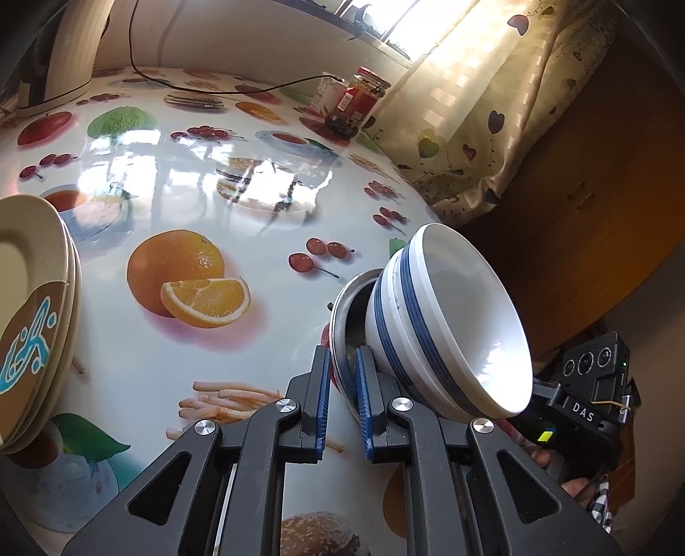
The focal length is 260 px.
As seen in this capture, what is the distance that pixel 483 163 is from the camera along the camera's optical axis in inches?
23.04

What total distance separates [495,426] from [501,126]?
0.672 meters

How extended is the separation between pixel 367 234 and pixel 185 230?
17.3 cm

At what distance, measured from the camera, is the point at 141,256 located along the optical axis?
0.125 metres

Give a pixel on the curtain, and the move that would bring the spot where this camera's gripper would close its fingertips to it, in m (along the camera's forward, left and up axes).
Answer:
[480,111], offset (0.376, -0.368, 0.495)

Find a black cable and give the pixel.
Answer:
[236, 92]

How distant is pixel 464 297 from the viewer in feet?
0.520

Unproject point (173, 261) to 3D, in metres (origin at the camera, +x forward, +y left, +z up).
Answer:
(0.137, 0.102, 0.016)

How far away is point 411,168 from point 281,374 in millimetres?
595

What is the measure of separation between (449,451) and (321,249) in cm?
17.8

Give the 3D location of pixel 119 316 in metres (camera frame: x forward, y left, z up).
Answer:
(0.102, 0.117, -0.016)

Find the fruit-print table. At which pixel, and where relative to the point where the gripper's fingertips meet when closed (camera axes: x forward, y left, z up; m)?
(266, 180), offset (0.098, 0.070, 0.136)

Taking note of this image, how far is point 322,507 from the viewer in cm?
10.2

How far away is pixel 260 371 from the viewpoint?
133 mm

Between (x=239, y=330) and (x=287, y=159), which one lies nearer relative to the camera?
(x=239, y=330)

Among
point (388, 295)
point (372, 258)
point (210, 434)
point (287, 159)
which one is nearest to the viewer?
point (210, 434)

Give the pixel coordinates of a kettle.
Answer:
(64, 56)

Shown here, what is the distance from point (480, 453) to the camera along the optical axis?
0.171 ft

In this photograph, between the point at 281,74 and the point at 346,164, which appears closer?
the point at 346,164

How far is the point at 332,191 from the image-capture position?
0.911 feet

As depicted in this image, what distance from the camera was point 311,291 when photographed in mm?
184

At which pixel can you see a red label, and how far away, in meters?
[358, 103], 0.364 meters

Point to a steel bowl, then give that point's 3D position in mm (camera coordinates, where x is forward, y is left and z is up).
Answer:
(348,317), at (131, -4, -15)
